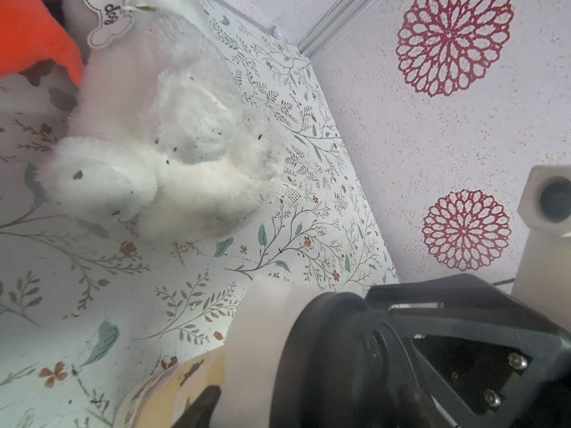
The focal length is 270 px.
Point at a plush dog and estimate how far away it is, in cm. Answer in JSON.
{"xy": [156, 127], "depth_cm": 14.9}
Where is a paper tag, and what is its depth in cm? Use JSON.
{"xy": [107, 23], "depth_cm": 18.7}
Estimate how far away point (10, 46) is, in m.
0.15
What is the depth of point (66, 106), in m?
0.21
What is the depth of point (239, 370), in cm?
8.0
